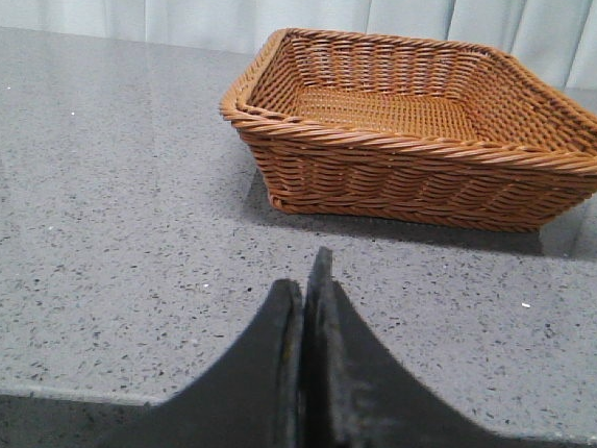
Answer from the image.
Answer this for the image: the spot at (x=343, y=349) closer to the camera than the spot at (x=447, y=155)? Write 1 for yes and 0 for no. 1
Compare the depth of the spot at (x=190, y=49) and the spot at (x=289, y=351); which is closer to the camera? spot at (x=289, y=351)
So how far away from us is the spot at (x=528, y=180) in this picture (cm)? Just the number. 27.4
